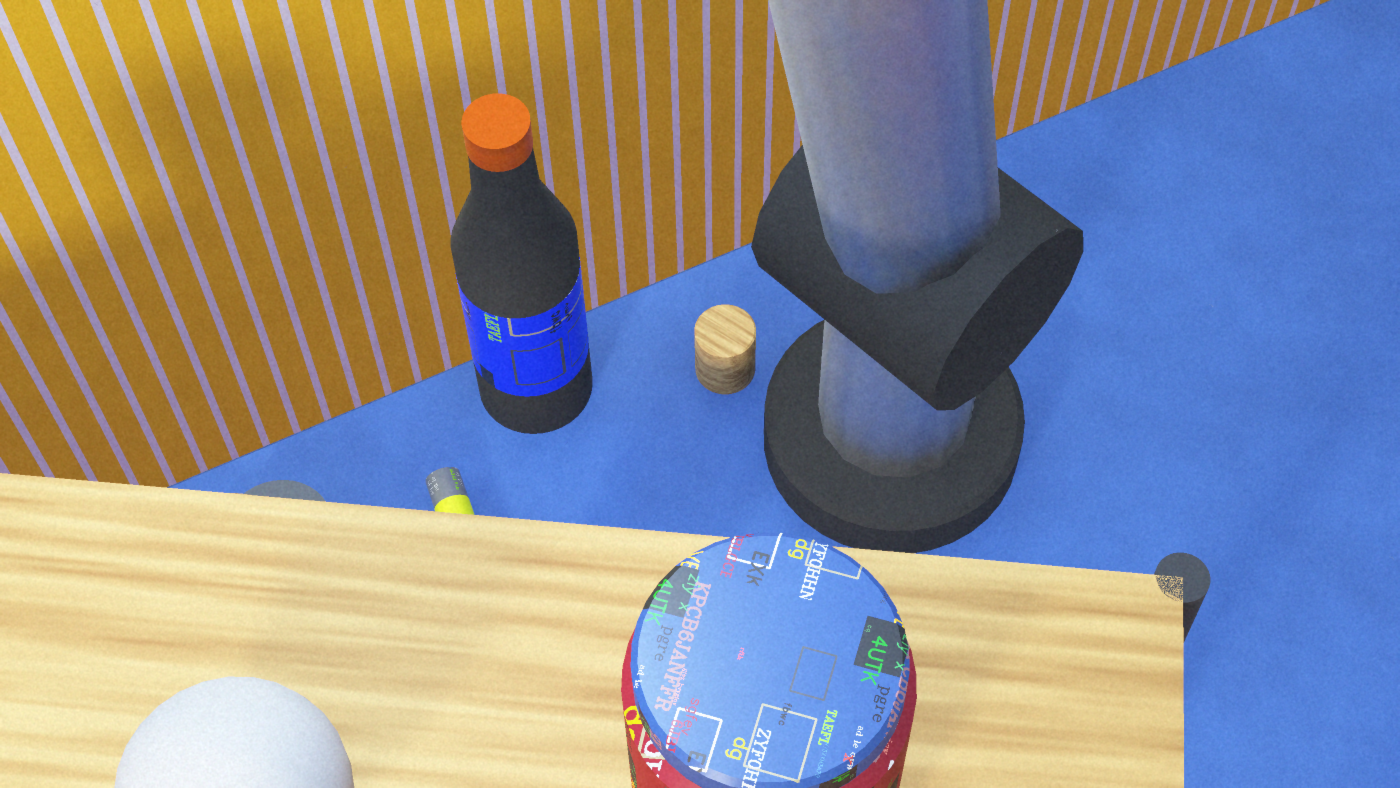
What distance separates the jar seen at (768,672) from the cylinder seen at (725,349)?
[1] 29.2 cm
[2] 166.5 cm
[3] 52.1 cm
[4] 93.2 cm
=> [3]
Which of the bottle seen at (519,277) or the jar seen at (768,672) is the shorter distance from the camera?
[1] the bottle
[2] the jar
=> [2]
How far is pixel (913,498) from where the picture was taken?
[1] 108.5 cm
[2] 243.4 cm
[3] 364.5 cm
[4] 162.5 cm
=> [1]
